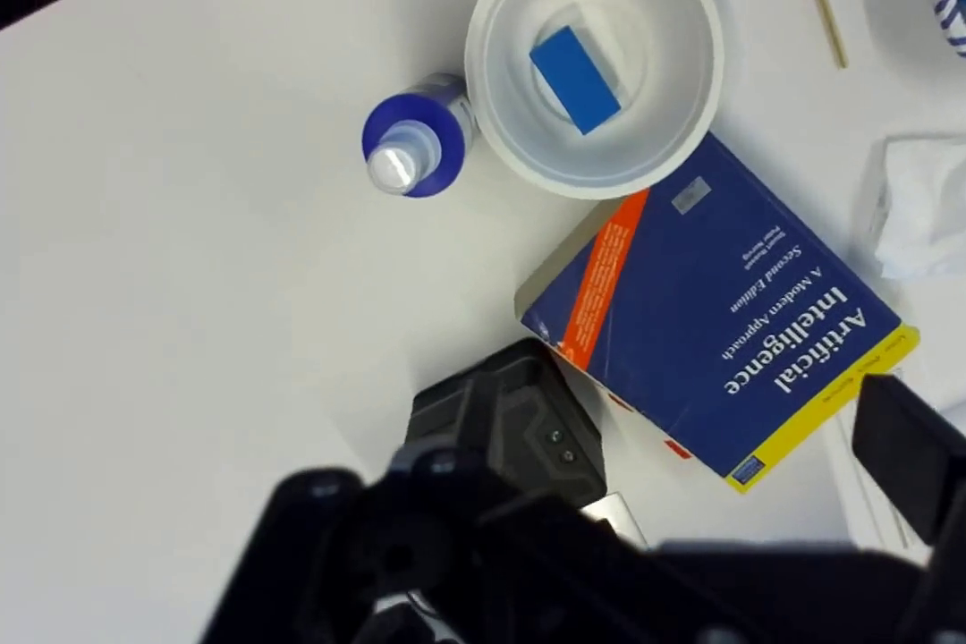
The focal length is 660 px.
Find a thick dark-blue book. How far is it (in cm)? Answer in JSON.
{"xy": [719, 295], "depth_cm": 48.2}
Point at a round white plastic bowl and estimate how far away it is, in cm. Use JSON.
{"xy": [666, 134], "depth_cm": 43.6}
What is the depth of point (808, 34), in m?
0.452
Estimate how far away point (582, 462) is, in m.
0.509
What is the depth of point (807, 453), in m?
0.597
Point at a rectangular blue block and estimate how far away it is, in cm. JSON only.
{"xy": [576, 80], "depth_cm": 42.8}
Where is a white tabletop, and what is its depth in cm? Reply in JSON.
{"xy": [199, 295], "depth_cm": 51.6}
